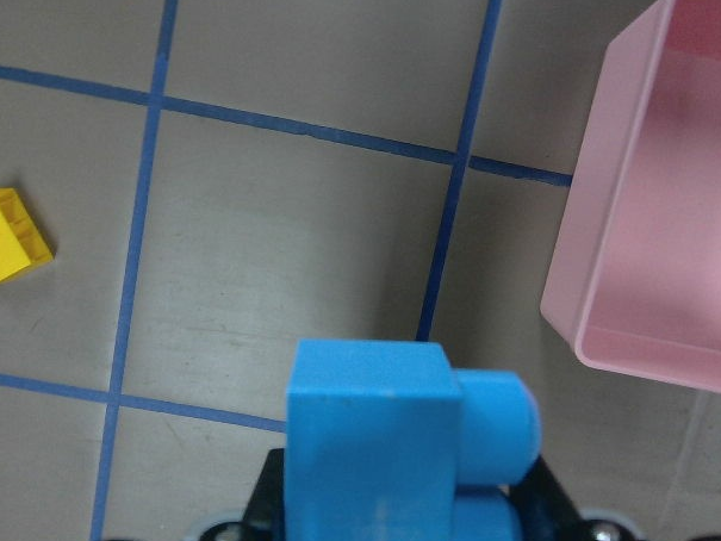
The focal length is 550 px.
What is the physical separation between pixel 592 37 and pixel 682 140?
0.106m

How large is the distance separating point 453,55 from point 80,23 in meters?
0.284

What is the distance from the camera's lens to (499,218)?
1.441 feet

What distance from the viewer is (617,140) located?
0.353 metres

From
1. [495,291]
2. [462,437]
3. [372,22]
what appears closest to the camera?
[462,437]

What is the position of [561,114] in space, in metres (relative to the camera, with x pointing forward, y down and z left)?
(0.428, -0.121, -0.156)

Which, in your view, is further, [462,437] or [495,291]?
[495,291]

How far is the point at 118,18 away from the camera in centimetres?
41.9

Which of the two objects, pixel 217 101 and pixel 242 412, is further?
pixel 242 412

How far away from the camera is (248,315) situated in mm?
449

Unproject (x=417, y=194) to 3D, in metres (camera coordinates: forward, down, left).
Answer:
(0.437, -0.060, -0.045)

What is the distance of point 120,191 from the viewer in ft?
1.431

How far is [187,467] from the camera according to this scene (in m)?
0.466

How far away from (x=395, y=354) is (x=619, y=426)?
409 mm

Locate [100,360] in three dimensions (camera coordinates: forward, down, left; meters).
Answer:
(0.454, 0.074, 0.213)

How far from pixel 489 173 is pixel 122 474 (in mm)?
393

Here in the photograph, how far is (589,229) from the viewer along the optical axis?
0.372 metres

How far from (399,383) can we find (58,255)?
0.413 m

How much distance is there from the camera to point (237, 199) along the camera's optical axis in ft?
1.434

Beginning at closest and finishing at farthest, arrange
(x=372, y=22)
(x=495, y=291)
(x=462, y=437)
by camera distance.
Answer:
1. (x=462, y=437)
2. (x=372, y=22)
3. (x=495, y=291)

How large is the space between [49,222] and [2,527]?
26.7 cm

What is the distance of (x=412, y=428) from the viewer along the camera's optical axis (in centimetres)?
11.3

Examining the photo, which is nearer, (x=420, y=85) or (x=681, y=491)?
(x=420, y=85)
